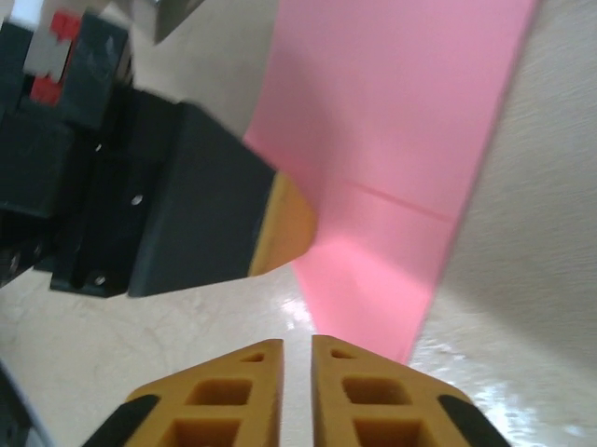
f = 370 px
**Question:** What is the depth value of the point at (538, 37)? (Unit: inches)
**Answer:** 4.3 in.

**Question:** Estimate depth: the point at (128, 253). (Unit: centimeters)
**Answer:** 10.6 cm.

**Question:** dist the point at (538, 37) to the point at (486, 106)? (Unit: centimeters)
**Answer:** 2.3 cm.

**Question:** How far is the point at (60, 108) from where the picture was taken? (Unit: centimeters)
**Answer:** 7.4 cm.

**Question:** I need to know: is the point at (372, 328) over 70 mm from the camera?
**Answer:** Yep.

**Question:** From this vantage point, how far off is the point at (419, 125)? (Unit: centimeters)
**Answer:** 12.9 cm.

